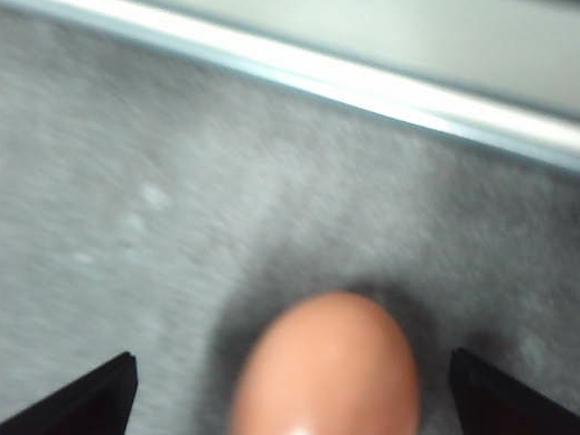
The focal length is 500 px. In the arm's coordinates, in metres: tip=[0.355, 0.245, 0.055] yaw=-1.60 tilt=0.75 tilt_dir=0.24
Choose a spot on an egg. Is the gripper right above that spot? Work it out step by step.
Egg: pixel (324, 404)
Going straight down, the gripper lands at: (297, 366)
Error right in the picture ≈ 0.008 m
Error up in the picture ≈ -0.009 m
Picture right, in the arm's axes = (cos(yaw), sin(yaw)) = (cos(-1.60), sin(-1.60)) = (-0.029, -1.000)
Picture up, in the arm's axes = (-sin(yaw), cos(yaw)) = (1.000, -0.029)
Move = error right * picture right + error up * picture up = 0.008 * (-0.029, -1.000) + (-0.009) * (1.000, -0.029) = (-0.009, -0.008) m
New position = tip + move = (0.355, 0.245) + (-0.009, -0.008) = (0.346, 0.237) m
Distance to move = sqrt((-0.009)^2 + (-0.008)^2) = 0.012 m
Lined up (within 0.02 m)? 0.012 < 0.02, so yes
